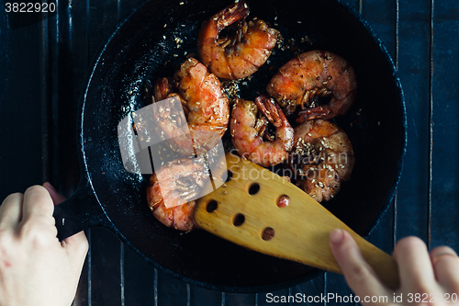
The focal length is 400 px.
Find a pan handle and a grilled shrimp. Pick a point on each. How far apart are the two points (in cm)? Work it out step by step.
Pan handle: pixel (78, 212), depth ~ 28.1 cm
Grilled shrimp: pixel (194, 107), depth ~ 31.9 cm
Offset across the image ~ 11.0 cm
Depth offset = 31.9 - 28.1 = 3.8 cm
Total distance = sqrt(offset across the image**2 + depth offset**2) = sqrt(11.0**2 + 3.8**2) = 11.6 cm
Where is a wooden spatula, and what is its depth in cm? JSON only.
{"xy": [279, 223], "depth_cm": 30.4}
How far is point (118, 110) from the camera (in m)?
0.354
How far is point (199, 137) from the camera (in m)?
0.324
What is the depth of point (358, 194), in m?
0.347
